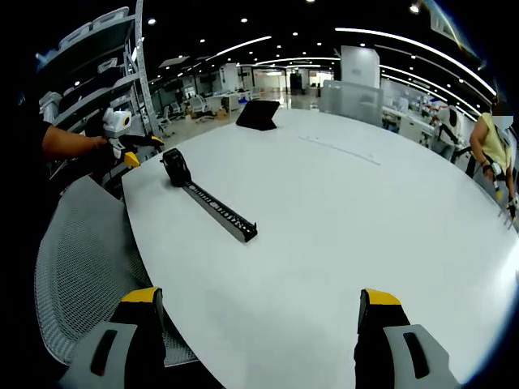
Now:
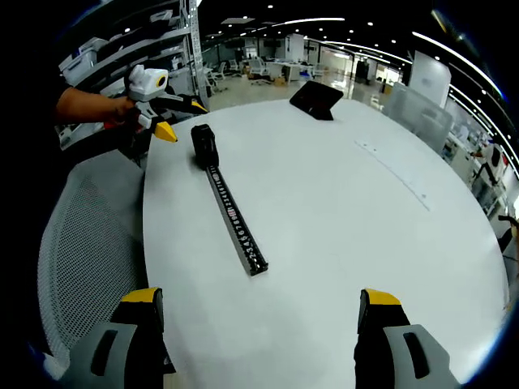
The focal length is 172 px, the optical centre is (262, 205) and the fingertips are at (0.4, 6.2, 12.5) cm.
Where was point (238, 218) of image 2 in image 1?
[220, 206]
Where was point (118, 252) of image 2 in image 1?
[113, 260]
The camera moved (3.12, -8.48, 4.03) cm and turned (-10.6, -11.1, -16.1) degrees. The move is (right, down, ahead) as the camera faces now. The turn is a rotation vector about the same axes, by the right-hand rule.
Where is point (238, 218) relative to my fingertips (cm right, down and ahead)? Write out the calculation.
In image 1: (220, 206)
Lens distortion: small
Corrected for the turn = (220, 206) rotated by (10.6, 11.1, 16.1) degrees = (259, 168)
Disparity in y = 168 - 218 = -50 px
Pixels from centre = 168 - 205 = -37 px
Depth = (focal length * move down - pixels from centre * move ahead) / disparity = (172 * (-8.48) - (-37) * 4.03) / (-50) = (-1458.56 - (-149.11)) / (-50) = -1309.45 / (-50) = 26.2 cm
Right of the camera = (x - centre x) * depth / focal length = (238 - 262) * 26.2 / 172 = -3.7 cm
Down from the camera = (y - centre y) * depth / focal length = (218 - 205) * 26.2 / 172 = 2.0 cm
Offset = (right, down, depth) - fingertips = (-3.7, 2.0, 26.2) - (0.4, 6.2, 12.5) = (-4.1, -4.2, 13.7) cm
Would the fingertips close on that exact spot? no
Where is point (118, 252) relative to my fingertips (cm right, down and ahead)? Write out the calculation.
In image 1: (113, 260)
Lens distortion: too large to triangulate
Depth by eye ~ 20.5 cm
Right of the camera ~ -23.9 cm
Down from the camera ~ 7.8 cm
Offset = (right, down, depth) - fingertips = (-23.9, 7.8, 20.5) - (0.4, 6.2, 12.5) = (-24.3, 1.6, 8.0) cm
Would the fingertips close on that exact spot? no
